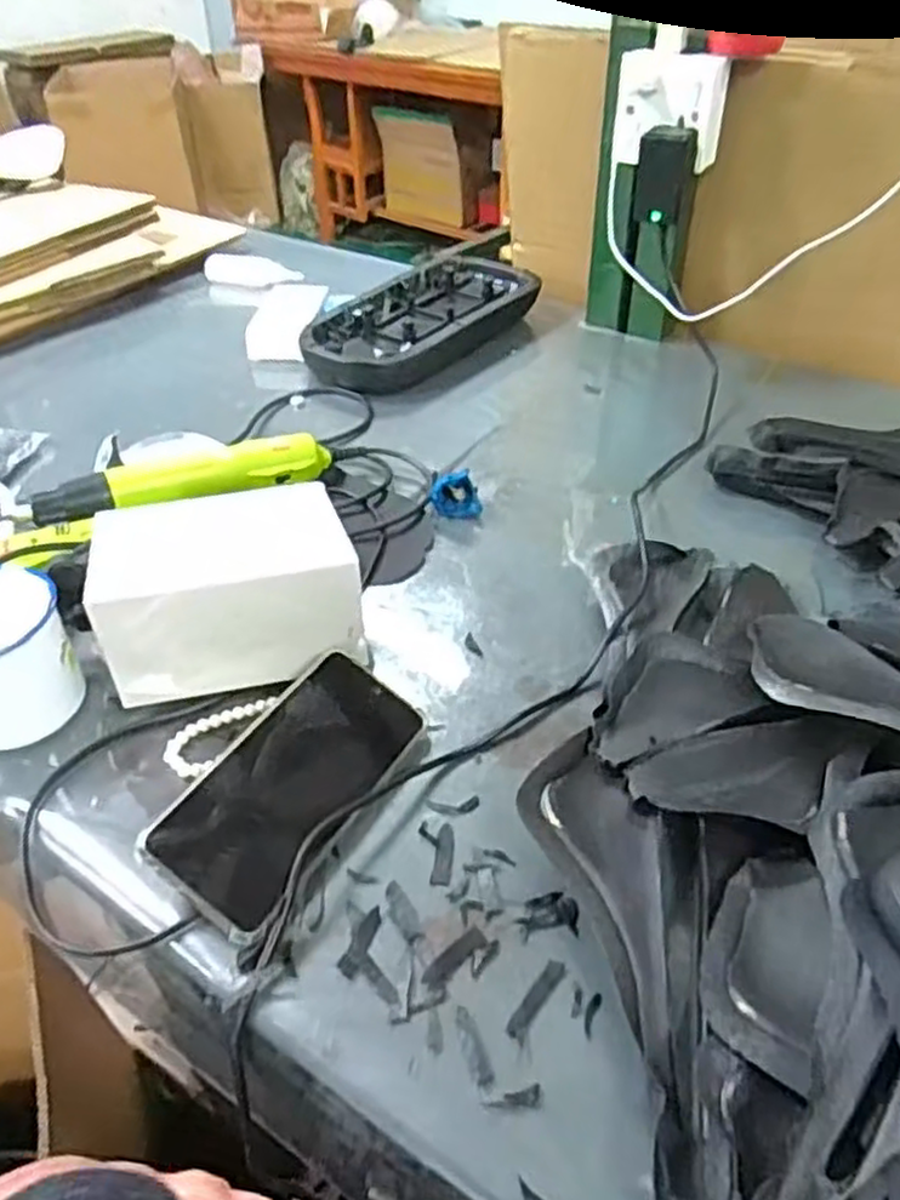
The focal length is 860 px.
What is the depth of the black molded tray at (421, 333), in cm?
93.7
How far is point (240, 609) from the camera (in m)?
0.508
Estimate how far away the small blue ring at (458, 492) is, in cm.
69.3
